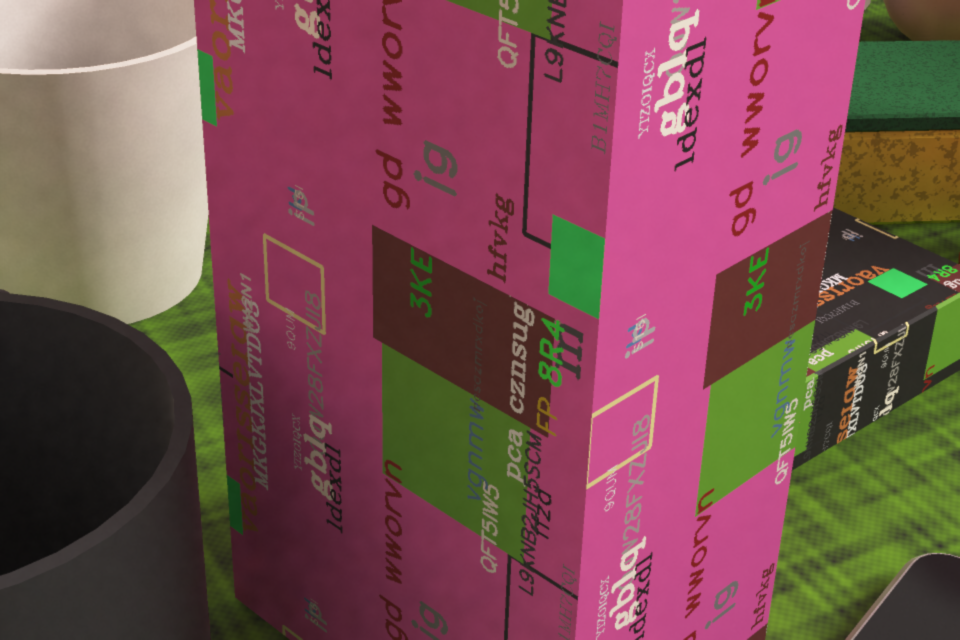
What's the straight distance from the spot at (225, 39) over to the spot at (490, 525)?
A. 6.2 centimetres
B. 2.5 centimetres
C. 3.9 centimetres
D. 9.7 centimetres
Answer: D.
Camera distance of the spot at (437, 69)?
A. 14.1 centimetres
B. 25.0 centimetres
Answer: B.
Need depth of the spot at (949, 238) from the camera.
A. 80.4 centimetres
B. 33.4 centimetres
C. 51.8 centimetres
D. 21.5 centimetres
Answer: C.
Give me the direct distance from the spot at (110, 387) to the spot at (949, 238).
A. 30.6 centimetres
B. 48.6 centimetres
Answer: A.
